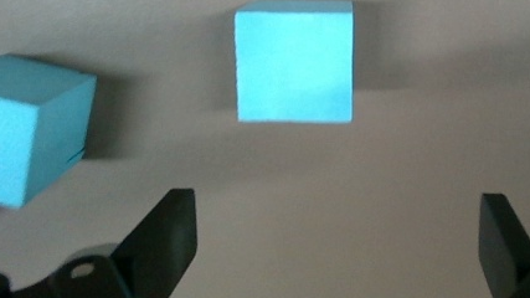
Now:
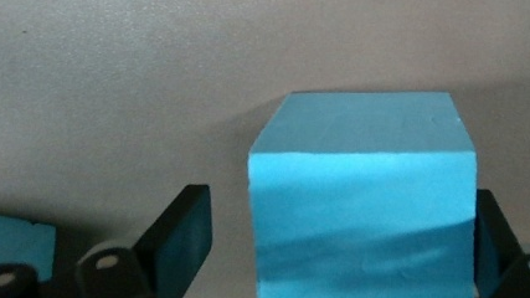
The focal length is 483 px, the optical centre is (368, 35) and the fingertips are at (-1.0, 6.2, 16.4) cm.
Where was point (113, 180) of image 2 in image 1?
[139, 46]
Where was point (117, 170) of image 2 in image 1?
[142, 40]
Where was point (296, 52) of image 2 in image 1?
out of view
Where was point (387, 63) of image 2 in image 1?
out of view
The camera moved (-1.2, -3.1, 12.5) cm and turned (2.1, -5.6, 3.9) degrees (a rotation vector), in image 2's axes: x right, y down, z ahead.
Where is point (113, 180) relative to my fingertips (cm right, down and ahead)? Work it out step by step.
Same point in image 1: (139, 46)
Lens distortion: small
Corrected for the turn = (139, 46) rotated by (-2.1, 5.6, -3.9) degrees = (196, 76)
Shift in y = 76 - 180 = -104 px
Pixels from centre = 76 - 35 = 41 px
Depth = (focal length * move down - pixels from centre * move ahead) / shift = (483 * (-3.1) - 41 * 12.5) / (-104) = (-1497.3 - 512.5) / (-104) = -2009.8 / (-104) = 19.3 cm
Right of the camera ≈ -10.3 cm
Down from the camera ≈ 5.9 cm
Offset = (right, down, depth) - fingertips = (-10.3, 5.9, 19.3) - (-1.0, 6.2, 16.4) = (-9.3, -0.3, 2.9) cm
Would the fingertips close on that exact spot? no
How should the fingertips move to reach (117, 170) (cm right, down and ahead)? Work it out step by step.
Same point in image 1: (142, 40)
Lens distortion: small
Corrected for the turn = (142, 40) rotated by (-2.1, 5.6, -3.9) degrees = (198, 70)
Shift in y = 70 - 170 = -100 px
Pixels from centre = 70 - 35 = 35 px
Depth = (focal length * move down - pixels from centre * move ahead) / shift = (483 * (-3.1) - 35 * 12.5) / (-100) = (-1497.3 - 437.5) / (-100) = -1934.8 / (-100) = 19.3 cm
Right of the camera = (x - centre x) * depth / focal length = (117 - 368) * 19.3 / 483 = -10.0 cm
Down from the camera = (y - centre y) * depth / focal length = (170 - 35) * 19.3 / 483 = 5.4 cm
Offset = (right, down, depth) - fingertips = (-10.0, 5.4, 19.3) - (-1.0, 6.2, 16.4) = (-9.0, -0.8, 2.9) cm
Would the fingertips close on that exact spot? no
